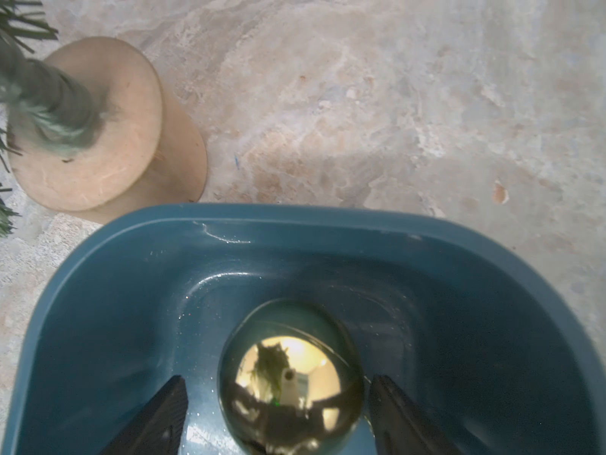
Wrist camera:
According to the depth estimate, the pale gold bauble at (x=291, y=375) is 85 mm from the camera.
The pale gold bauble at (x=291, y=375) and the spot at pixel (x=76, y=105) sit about 128 mm from each other.
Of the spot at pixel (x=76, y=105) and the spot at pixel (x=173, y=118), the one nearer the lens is the spot at pixel (x=76, y=105).
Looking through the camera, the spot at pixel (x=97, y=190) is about 100 mm away.
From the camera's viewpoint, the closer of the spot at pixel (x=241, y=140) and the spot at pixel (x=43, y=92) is the spot at pixel (x=43, y=92).
